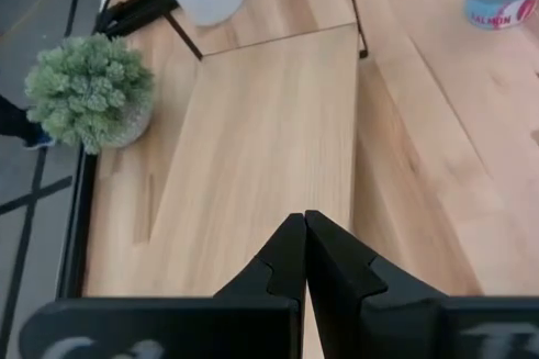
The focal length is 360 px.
Width-wise, the small green plant @ (88, 80) comes in at 13 cm.
In this image, the depth of the small green plant @ (88, 80) is roughly 40 cm.
